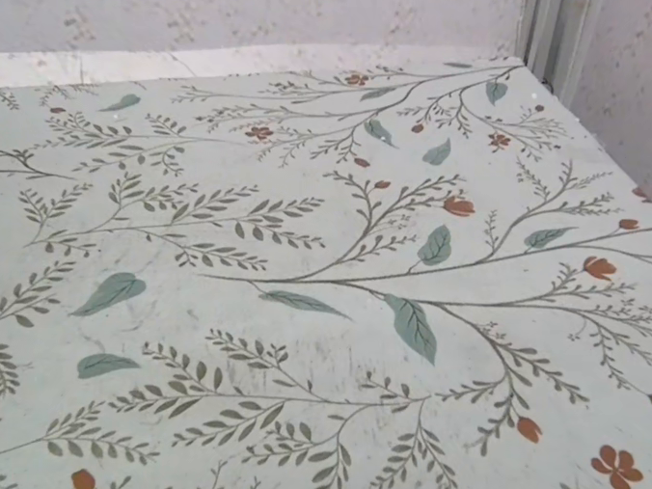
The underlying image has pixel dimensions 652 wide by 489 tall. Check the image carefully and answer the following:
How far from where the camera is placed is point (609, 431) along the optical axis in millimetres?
233

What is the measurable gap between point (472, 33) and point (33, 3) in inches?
12.44

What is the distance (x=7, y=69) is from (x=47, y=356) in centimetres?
27.6

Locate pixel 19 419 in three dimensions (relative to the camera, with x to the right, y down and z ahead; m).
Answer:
(-0.111, 0.060, 0.235)

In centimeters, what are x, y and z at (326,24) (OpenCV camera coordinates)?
(0.1, -15.0, 49.0)

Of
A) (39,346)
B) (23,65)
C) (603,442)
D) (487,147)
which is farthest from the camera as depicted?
(23,65)

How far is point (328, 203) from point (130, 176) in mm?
109

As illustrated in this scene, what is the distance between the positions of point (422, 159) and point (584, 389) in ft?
0.549

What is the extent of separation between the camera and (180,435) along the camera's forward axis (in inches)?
9.08

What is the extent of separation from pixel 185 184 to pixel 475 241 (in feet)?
0.508

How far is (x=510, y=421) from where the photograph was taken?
23.6 centimetres

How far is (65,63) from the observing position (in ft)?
1.537

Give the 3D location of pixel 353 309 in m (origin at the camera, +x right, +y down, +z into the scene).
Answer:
(0.012, 0.027, 0.280)

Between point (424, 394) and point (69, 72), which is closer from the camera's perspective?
point (424, 394)

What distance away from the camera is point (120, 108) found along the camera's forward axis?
1.352 feet

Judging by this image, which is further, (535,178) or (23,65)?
(23,65)

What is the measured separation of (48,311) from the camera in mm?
278

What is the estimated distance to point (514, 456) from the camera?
8.82 inches

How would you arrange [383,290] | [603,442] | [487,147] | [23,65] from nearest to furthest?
[603,442]
[383,290]
[487,147]
[23,65]

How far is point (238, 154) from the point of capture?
37.4 cm

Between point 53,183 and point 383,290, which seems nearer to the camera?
point 383,290

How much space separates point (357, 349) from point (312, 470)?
0.057 metres

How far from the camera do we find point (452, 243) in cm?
31.6
